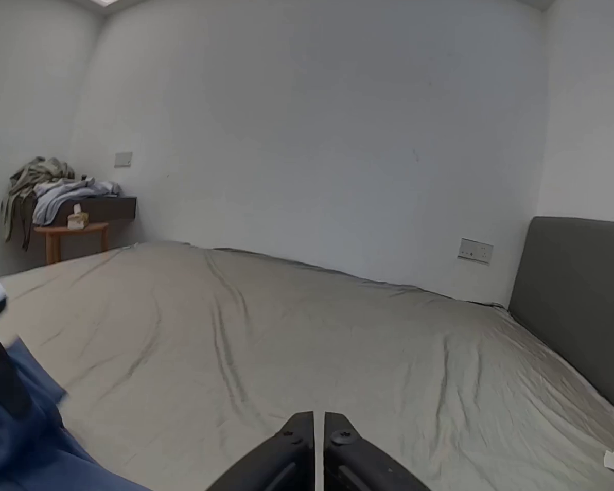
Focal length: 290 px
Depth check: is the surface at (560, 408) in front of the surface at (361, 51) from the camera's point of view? Yes.
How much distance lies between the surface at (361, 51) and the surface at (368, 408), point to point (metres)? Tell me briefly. The 3D distance between the surface at (361, 51) and the surface at (368, 408) comes to 1.59 meters.
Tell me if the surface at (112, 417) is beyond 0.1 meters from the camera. Yes.
